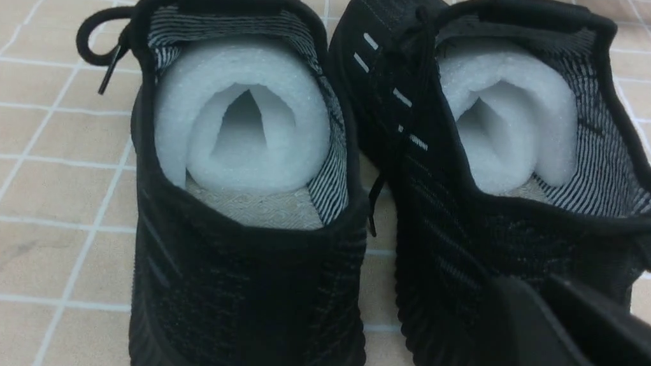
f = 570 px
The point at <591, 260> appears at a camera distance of 177 millimeters.
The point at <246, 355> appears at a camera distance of 178 millimeters.
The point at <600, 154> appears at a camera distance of 235 millimeters.
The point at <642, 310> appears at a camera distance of 258 millimeters.
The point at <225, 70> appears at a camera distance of 216 millimeters.
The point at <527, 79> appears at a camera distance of 232 millimeters.
